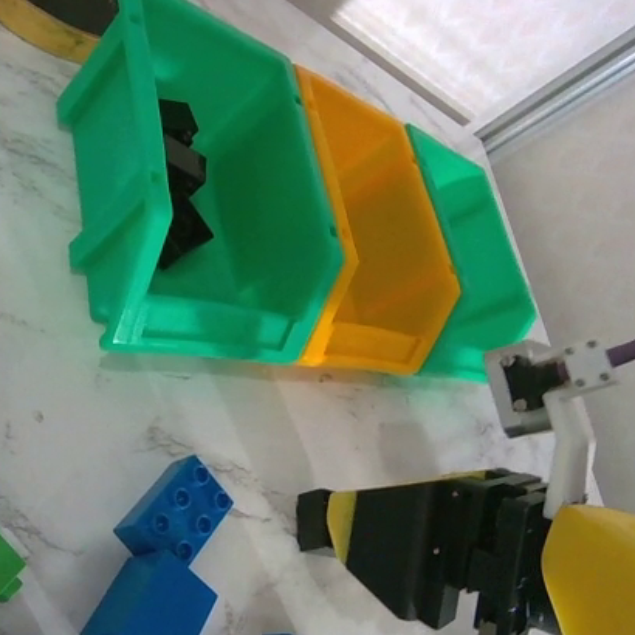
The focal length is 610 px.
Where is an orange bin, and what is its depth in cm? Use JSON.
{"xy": [394, 296], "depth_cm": 42.8}
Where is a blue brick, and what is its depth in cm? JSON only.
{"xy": [149, 618], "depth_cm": 22.9}
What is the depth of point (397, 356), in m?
0.400
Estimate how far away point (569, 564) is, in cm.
9.2
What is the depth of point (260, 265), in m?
0.355
